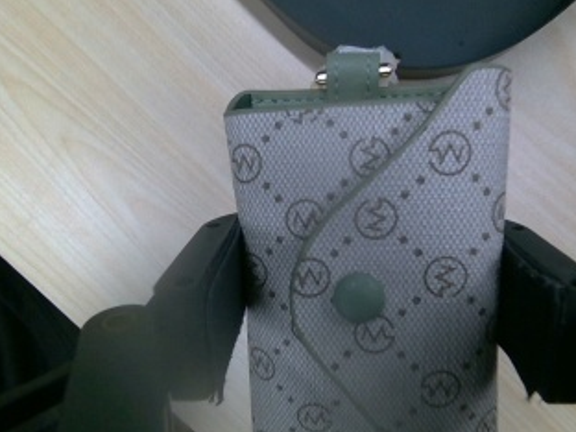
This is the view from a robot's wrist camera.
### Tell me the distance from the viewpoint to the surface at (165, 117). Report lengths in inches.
~7.6 in.

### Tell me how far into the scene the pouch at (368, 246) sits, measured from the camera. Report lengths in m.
~0.076 m.

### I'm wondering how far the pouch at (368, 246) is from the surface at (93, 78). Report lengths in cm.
~17.3 cm.

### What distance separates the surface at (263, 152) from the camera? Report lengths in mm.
~80 mm.

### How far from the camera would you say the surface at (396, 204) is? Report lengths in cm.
~7.4 cm.

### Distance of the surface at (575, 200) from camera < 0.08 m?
No.

